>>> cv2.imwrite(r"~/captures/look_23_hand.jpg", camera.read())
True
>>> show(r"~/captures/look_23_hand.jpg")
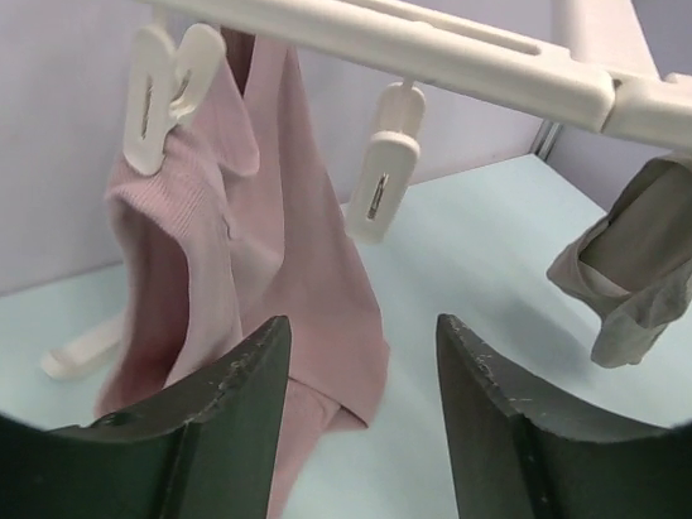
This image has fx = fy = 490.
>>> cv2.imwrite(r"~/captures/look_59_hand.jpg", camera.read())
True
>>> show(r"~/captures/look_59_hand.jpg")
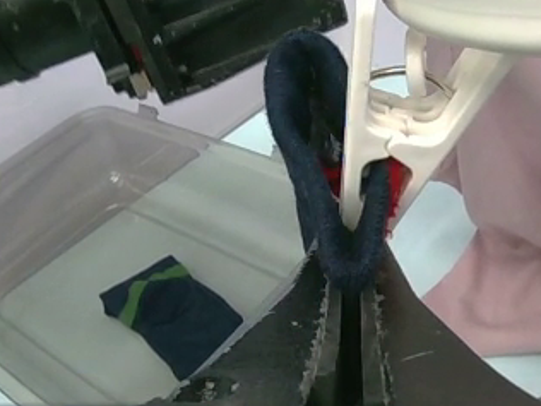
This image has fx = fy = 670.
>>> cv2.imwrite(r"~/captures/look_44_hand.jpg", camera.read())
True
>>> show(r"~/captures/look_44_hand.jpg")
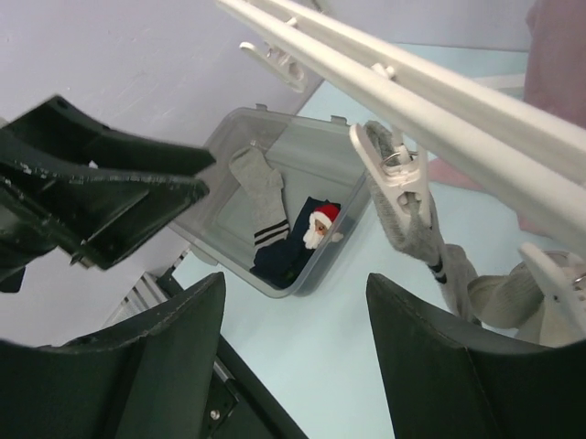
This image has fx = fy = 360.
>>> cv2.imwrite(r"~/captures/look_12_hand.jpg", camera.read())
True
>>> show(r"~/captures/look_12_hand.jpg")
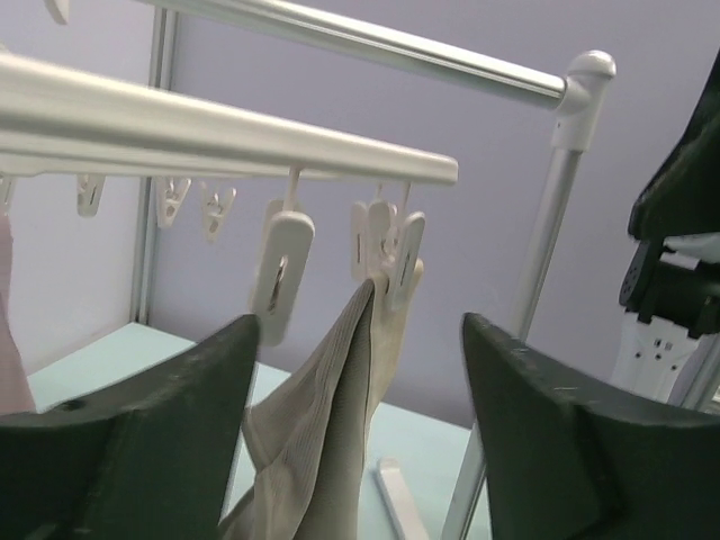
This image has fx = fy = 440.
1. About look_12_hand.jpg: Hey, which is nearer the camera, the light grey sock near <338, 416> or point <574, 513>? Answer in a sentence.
The closer one is point <574, 513>.
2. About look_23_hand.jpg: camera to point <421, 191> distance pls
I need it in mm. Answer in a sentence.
It's about 725 millimeters away.
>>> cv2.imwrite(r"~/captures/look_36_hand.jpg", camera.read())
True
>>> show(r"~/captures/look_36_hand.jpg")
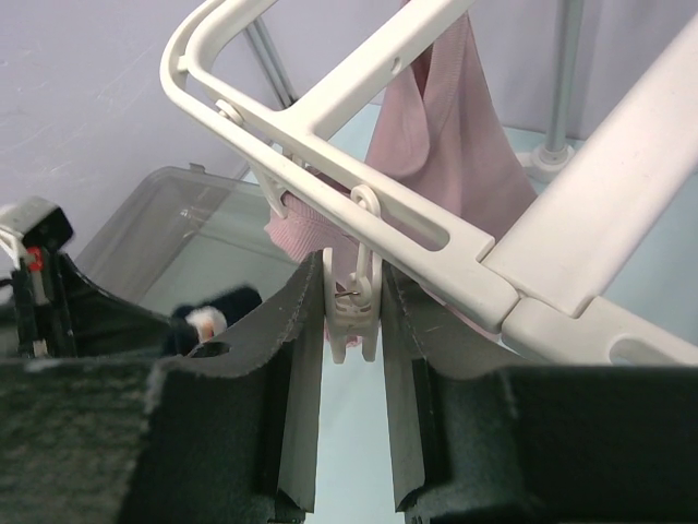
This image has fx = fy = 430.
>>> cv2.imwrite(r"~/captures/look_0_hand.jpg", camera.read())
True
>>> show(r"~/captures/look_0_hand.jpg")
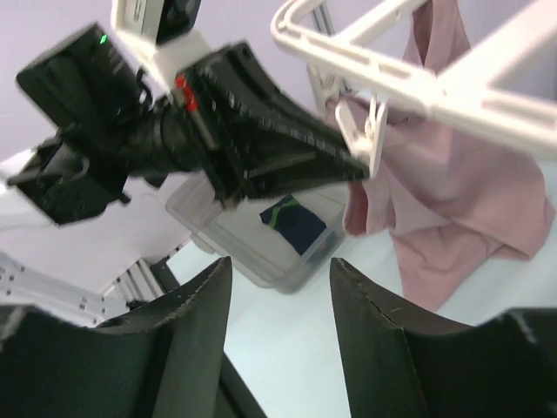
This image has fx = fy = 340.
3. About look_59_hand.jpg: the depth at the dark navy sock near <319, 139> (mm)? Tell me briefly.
147 millimeters, roughly.
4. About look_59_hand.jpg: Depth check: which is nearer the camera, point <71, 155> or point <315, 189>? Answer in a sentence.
The nearer one is point <315, 189>.
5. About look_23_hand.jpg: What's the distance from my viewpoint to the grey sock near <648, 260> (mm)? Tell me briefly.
About 393 millimeters from the camera.
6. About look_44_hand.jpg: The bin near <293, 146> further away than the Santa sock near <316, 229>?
yep
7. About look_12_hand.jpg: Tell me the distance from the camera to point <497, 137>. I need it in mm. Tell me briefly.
Approximately 693 millimeters.
